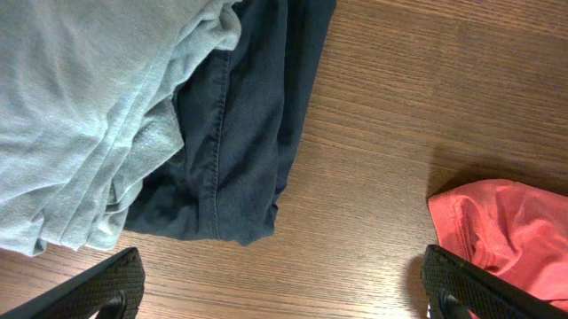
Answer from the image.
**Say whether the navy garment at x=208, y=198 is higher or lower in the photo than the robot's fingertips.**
higher

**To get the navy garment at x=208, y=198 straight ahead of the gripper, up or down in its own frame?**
down

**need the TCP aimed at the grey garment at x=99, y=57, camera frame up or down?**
up

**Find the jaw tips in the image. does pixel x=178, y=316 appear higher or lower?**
lower

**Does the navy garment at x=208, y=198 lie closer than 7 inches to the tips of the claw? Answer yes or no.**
yes

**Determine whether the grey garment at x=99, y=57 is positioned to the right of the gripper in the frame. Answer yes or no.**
no

